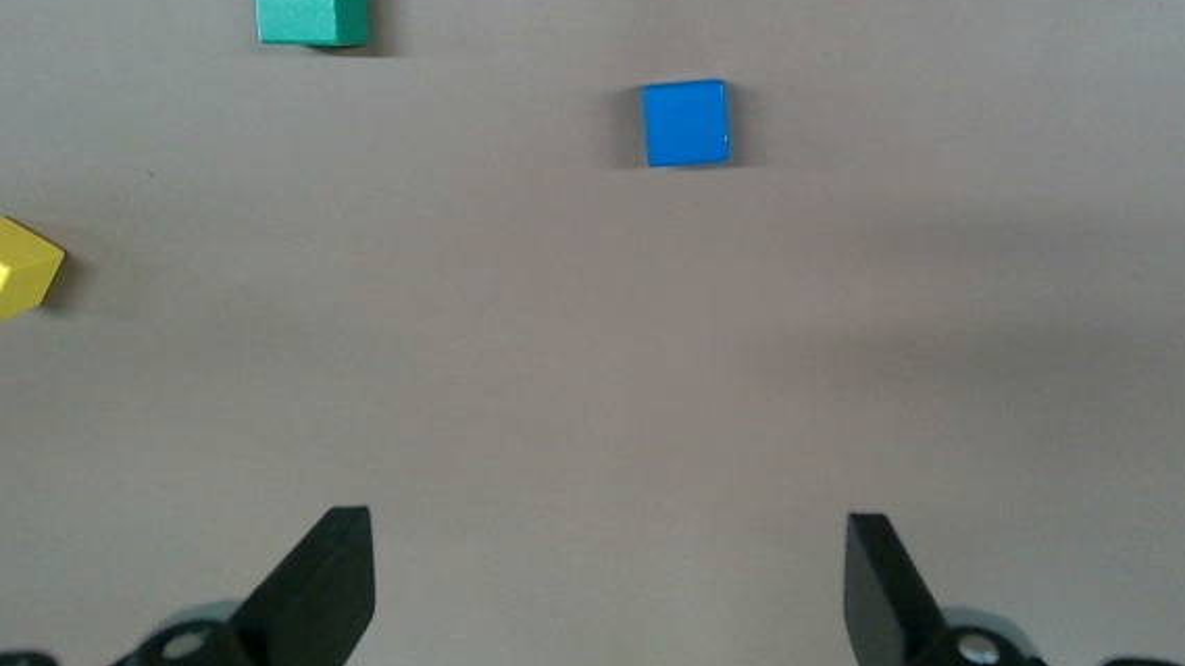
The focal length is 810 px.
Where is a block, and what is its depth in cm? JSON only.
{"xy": [313, 1], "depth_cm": 47.5}
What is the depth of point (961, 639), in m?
0.107
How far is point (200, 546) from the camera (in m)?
0.617
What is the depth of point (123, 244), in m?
0.563
